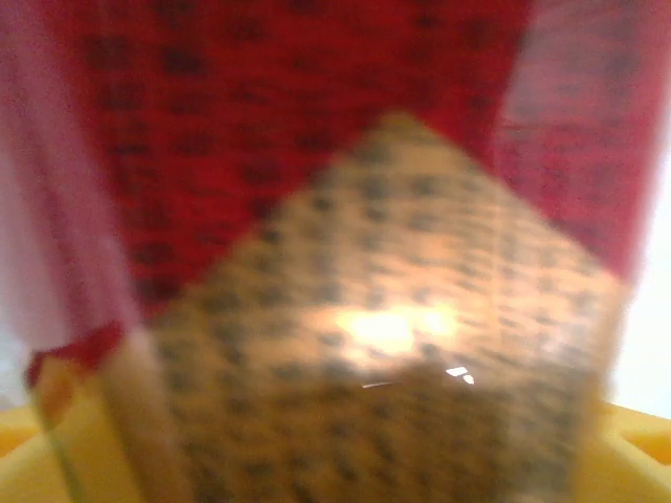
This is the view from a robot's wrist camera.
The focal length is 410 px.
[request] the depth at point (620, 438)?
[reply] about 0.067 metres
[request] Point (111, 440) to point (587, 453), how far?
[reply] about 0.090 metres
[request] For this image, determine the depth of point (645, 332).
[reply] about 0.116 metres
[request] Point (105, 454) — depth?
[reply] about 0.079 metres
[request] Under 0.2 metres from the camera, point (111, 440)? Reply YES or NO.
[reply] YES
